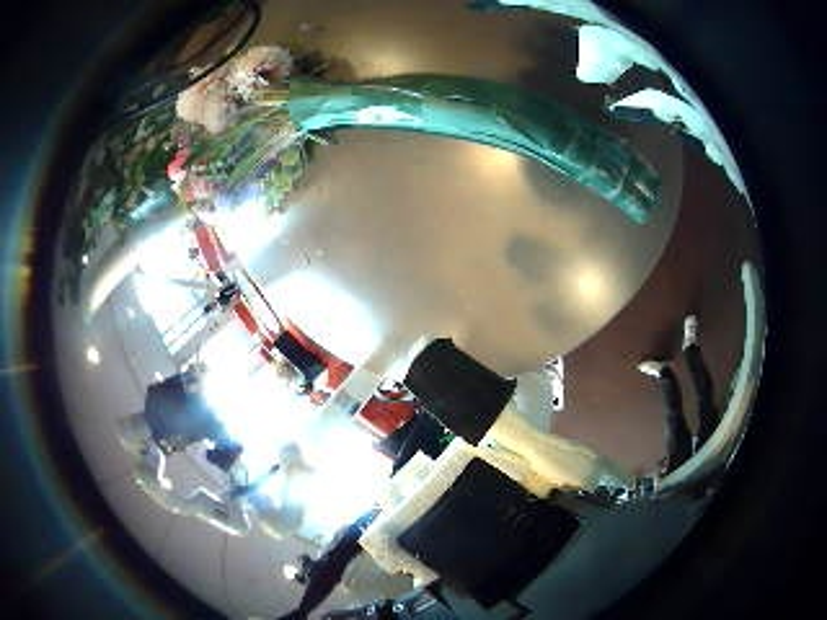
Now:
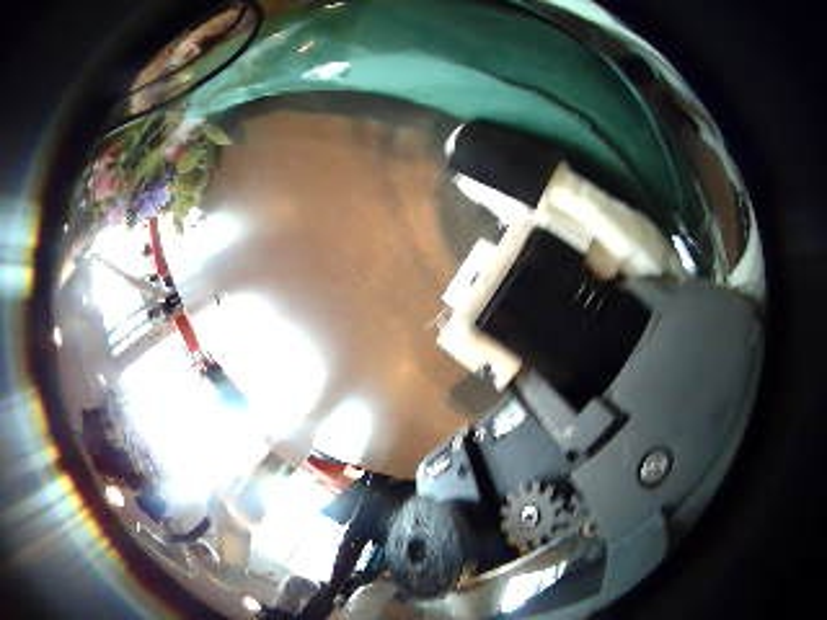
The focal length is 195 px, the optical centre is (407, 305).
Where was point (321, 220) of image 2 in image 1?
[403, 192]
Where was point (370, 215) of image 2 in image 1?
[428, 187]
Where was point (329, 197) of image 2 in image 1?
[406, 180]
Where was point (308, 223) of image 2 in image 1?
[395, 194]
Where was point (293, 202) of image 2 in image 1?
[385, 184]
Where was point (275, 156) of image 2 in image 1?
[369, 160]
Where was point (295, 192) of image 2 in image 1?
[386, 179]
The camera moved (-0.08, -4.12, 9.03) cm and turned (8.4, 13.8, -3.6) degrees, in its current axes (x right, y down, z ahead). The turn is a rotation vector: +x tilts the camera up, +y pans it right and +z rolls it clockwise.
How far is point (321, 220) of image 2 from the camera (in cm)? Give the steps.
In image 1: (403, 192)
Lens distortion: too large to triangulate
Depth by eye ≈ 7.5 cm
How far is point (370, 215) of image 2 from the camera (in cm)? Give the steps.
In image 1: (428, 187)
Lens distortion: too large to triangulate
Depth by eye ≈ 6.8 cm
